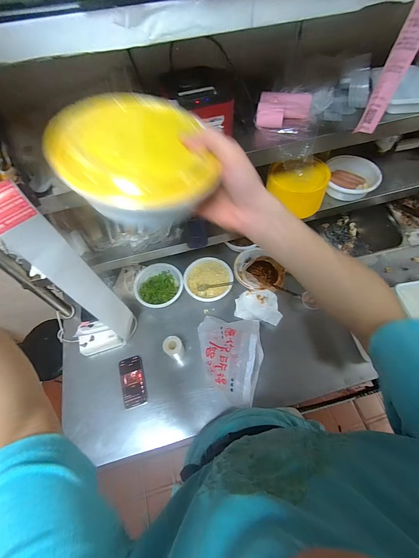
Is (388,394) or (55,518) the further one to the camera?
(388,394)

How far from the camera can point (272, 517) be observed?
0.226 meters

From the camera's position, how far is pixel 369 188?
31.07 inches

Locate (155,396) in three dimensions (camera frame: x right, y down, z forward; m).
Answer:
(-0.189, 0.410, 0.892)

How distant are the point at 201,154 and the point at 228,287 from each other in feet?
2.096

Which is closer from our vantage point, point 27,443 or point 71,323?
point 27,443

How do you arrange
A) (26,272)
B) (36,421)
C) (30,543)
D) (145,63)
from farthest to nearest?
(26,272)
(145,63)
(36,421)
(30,543)

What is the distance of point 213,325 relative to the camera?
80.2 centimetres

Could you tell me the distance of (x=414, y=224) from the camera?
0.984 meters

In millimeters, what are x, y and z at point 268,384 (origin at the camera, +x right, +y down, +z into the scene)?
(185, 333, 805)

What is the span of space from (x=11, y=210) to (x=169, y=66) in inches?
19.42

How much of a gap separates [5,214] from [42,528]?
0.462 m

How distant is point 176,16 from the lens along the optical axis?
0.350m

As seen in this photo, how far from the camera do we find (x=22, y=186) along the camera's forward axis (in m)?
0.460

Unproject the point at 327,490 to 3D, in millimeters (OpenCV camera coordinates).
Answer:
(110, 197, 239)

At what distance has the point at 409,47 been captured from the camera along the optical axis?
0.466 metres

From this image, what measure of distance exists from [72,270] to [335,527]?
618 millimetres

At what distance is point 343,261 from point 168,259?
0.694 meters

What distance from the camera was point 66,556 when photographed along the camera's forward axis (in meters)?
0.201

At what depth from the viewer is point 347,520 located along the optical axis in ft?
0.678

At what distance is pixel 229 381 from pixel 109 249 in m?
0.503

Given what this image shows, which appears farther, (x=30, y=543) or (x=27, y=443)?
(x=27, y=443)

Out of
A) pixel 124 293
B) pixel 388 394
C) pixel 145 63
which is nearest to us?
pixel 388 394
